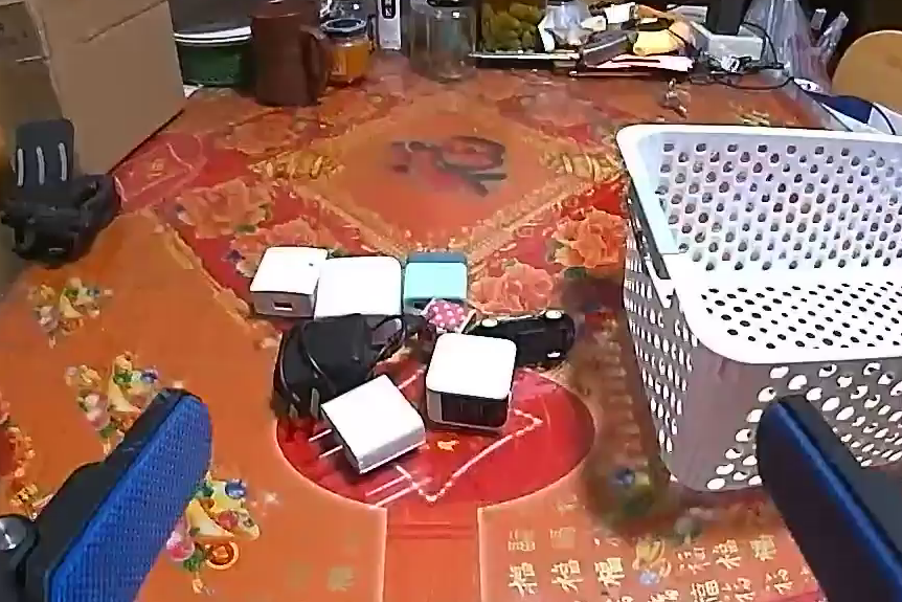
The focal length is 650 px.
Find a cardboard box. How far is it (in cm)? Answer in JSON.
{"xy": [84, 63], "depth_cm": 53.4}
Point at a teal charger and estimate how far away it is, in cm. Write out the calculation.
Position in the image: (436, 280)
Edges: (403, 280), (468, 280)
Span in pixels = 468 − 403 = 65 px
True span ≈ 4.3 cm
Depth = focal length × true span ÷ span in pixels = 650 × 4.3 ÷ 65 = 43.0 cm
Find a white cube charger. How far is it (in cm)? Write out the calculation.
Position in the image: (468, 379)
Edges: (462, 430), (475, 335)
Span in pixels = √((475 − 462)² + (430 − 335)²) = 96 px
True span ≈ 5.5 cm
Depth = focal length × true span ÷ span in pixels = 650 × 5.5 ÷ 96 = 37.2 cm
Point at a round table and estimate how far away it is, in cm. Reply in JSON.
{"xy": [335, 597], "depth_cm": 26.4}
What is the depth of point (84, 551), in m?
0.07
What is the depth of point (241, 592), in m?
0.26
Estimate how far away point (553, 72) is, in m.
0.84
